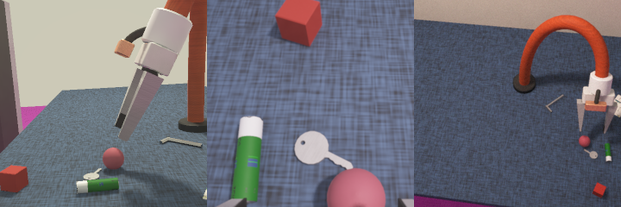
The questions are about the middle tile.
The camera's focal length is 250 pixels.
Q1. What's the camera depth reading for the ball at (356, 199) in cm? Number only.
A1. 15

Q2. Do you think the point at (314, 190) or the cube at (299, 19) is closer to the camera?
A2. point at (314, 190)

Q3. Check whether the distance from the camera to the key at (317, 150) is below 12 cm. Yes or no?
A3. no

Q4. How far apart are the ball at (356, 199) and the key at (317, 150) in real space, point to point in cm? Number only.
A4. 6

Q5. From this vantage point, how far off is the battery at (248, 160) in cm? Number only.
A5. 20

